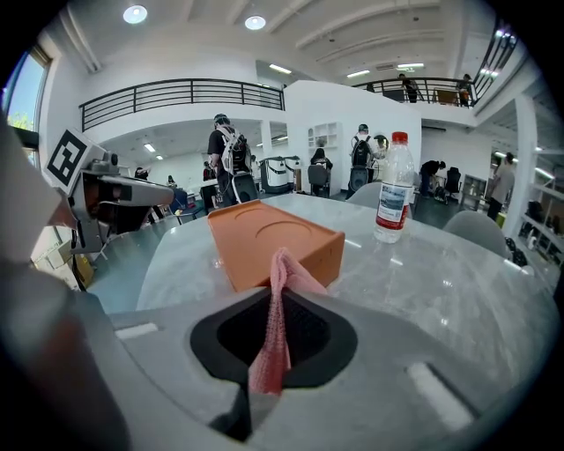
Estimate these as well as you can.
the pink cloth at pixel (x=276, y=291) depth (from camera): 4 in.
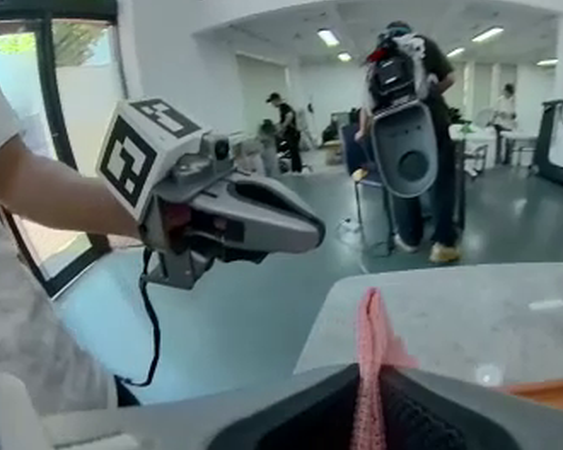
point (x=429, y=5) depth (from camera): 101 in.
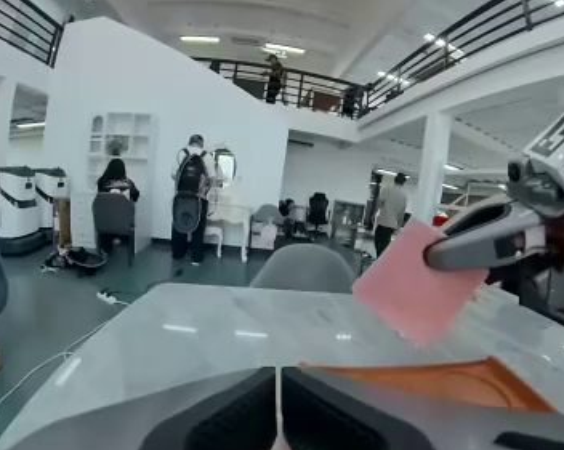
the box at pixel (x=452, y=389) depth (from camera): 7 in.
